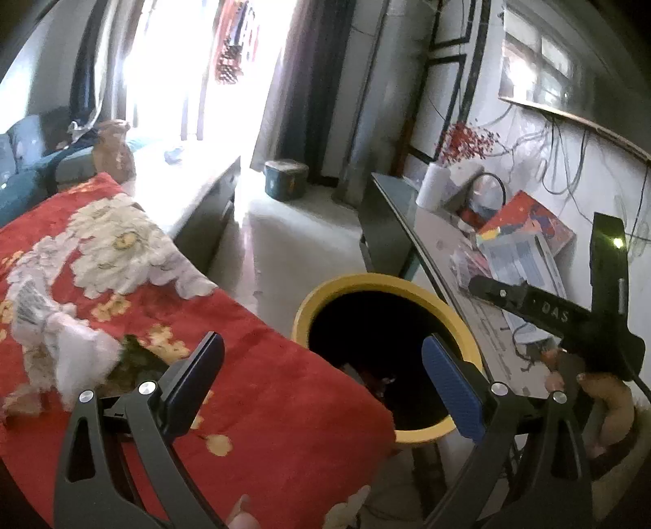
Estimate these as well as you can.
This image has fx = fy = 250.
the small bin seen at 285,177 - width: 306 mm
the red flowered blanket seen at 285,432 distance to camera: 142 mm
the small bin seen at 285,177 ↔ the red flowered blanket seen at 285,432 distance: 1694 mm
